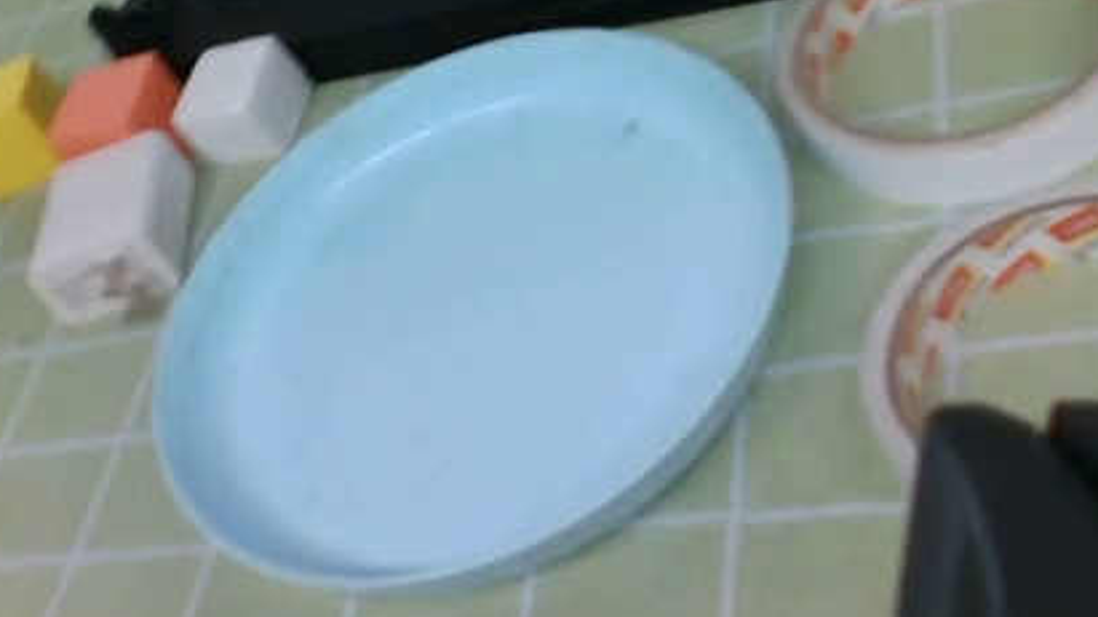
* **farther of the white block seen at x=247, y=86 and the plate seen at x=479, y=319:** the white block
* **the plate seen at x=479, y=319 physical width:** 7in
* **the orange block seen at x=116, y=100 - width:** 2in
